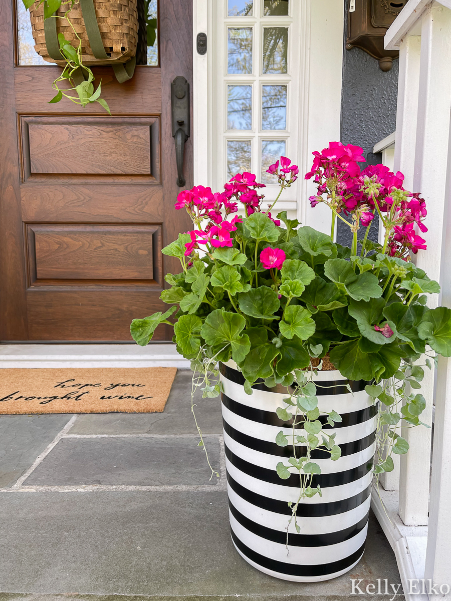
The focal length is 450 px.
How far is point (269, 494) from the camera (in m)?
0.733
